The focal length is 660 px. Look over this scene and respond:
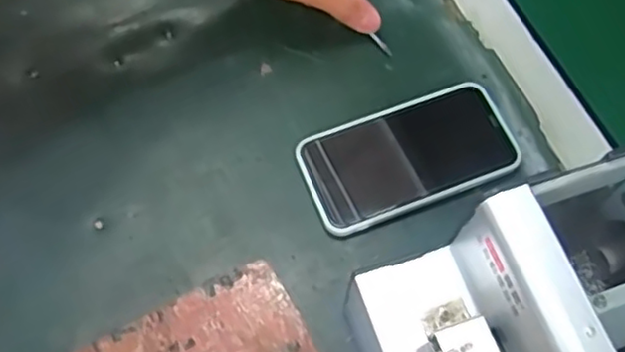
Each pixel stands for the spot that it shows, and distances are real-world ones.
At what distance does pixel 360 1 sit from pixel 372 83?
0.196 ft

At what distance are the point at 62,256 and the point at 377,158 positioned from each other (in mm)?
218

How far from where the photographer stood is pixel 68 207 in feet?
1.45

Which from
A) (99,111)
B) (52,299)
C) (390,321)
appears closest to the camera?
(390,321)

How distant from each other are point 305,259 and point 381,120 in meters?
0.11

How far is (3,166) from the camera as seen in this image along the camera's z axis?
1.488 feet

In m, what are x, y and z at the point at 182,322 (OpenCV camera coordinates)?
(-0.073, 0.083, 0.372)

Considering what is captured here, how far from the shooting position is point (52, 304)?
415mm

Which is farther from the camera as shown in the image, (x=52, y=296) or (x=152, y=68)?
(x=152, y=68)

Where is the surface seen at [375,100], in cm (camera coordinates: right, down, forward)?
(4.6, -5.4, 47.8)

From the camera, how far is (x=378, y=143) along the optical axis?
460 millimetres

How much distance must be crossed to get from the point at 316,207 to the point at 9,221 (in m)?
0.20

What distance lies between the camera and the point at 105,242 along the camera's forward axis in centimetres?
43.2

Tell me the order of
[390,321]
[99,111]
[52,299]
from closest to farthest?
[390,321] < [52,299] < [99,111]

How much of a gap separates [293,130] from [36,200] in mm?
180

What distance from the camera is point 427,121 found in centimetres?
46.4

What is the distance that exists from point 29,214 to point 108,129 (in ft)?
0.26

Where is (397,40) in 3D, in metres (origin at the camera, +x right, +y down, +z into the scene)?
(0.065, -0.103, 0.504)

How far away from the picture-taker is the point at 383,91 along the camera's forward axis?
48.2 centimetres

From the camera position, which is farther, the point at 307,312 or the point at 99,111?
the point at 99,111

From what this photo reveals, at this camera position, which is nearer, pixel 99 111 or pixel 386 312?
pixel 386 312

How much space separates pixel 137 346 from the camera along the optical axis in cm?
36.6

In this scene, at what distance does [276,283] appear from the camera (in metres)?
0.38
